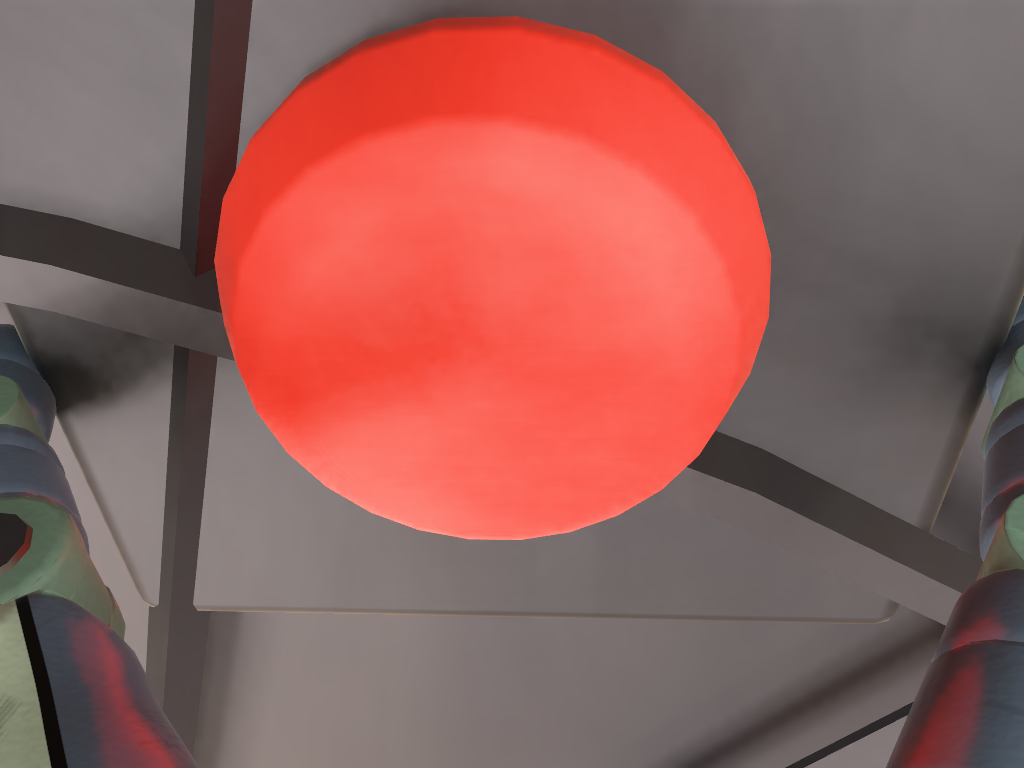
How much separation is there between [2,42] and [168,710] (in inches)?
3.66

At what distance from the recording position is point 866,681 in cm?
13.4

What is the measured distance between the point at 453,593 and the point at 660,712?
0.191 ft

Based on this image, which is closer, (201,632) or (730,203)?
(730,203)

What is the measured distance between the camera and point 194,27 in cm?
6.4

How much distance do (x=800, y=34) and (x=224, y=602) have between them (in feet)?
0.30

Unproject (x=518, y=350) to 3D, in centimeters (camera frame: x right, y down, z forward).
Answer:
(0.0, -0.3, 6.3)

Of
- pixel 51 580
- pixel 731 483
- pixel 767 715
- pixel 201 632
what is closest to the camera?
pixel 51 580

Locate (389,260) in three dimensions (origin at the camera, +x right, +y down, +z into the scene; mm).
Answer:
(-9, -9, 59)

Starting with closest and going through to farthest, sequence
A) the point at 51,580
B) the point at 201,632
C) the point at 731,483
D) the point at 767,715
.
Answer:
the point at 51,580
the point at 731,483
the point at 201,632
the point at 767,715

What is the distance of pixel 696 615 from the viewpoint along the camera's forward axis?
0.342ft

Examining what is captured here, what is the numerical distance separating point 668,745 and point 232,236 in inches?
4.82

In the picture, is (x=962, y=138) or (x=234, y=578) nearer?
(x=962, y=138)

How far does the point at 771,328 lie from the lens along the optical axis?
0.257 feet

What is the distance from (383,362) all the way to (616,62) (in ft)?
0.09

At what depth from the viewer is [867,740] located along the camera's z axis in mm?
122

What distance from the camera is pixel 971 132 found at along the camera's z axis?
66mm

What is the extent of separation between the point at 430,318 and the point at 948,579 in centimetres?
6.8

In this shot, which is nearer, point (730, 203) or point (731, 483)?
point (730, 203)

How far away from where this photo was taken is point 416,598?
105mm

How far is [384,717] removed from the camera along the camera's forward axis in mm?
147

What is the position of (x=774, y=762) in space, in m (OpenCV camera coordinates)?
(0.047, 0.068, 0.150)

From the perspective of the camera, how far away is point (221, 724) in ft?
0.49
